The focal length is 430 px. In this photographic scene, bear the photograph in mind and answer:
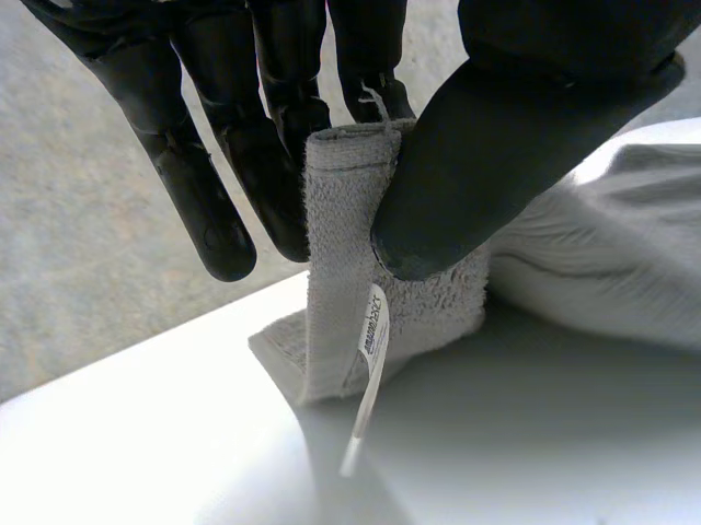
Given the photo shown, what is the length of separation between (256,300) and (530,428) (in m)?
0.433

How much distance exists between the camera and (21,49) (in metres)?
0.478

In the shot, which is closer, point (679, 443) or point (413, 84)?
point (679, 443)

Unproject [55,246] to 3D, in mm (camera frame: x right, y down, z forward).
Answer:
(-364, -24, 523)

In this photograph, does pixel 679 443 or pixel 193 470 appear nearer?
pixel 679 443

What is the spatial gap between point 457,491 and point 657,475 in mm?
81

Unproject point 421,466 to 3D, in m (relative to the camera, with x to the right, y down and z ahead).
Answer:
(0.035, 0.101, 0.216)

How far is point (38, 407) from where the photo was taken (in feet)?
1.558

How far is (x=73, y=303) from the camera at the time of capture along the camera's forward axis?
21.31 inches

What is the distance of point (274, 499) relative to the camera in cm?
22.9

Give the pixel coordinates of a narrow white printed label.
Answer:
(370, 372)

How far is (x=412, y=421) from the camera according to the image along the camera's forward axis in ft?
0.815

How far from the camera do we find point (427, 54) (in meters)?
0.668

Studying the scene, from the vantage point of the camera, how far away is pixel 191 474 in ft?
0.893

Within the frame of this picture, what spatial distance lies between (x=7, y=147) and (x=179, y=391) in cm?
35.8

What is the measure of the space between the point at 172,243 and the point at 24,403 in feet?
0.826

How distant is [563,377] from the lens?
0.794ft

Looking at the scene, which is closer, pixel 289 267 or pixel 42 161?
pixel 42 161
